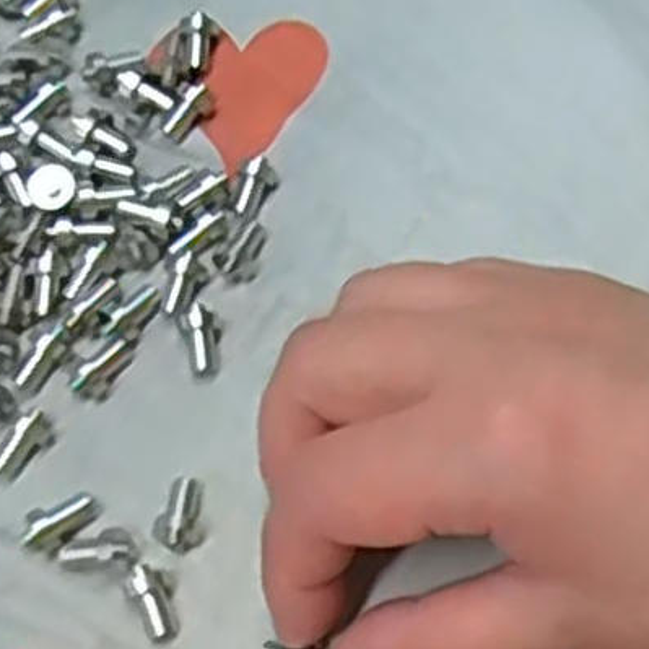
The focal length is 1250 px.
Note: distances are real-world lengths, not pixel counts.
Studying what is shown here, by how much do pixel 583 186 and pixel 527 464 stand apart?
104 mm

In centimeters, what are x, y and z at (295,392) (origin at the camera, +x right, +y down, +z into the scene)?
(-0.6, 1.3, 24.9)

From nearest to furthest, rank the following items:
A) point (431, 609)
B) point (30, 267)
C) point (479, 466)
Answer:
point (479, 466)
point (431, 609)
point (30, 267)

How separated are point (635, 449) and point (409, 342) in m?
0.05

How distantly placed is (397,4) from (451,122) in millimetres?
38

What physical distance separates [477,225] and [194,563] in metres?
0.10

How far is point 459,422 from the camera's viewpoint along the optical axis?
222 millimetres

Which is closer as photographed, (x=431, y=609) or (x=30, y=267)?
(x=431, y=609)

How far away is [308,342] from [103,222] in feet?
0.26

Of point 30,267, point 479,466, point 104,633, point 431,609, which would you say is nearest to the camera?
point 479,466

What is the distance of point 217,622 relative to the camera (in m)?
0.27

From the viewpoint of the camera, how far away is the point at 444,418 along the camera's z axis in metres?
0.22

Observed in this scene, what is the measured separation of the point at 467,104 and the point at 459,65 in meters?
0.01

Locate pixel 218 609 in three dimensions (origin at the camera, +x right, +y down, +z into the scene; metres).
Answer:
(-0.022, 0.061, 0.274)

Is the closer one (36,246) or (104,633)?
(104,633)

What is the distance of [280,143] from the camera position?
1.036 feet

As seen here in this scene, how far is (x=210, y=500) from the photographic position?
0.928ft

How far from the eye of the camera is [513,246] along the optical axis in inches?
11.70

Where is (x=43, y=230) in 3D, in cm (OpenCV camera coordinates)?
(-6.6, -2.2, 30.3)

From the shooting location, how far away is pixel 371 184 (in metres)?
0.31

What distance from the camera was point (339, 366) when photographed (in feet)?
0.80

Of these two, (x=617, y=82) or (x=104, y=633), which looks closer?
(x=104, y=633)

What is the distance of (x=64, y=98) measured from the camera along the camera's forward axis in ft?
1.05
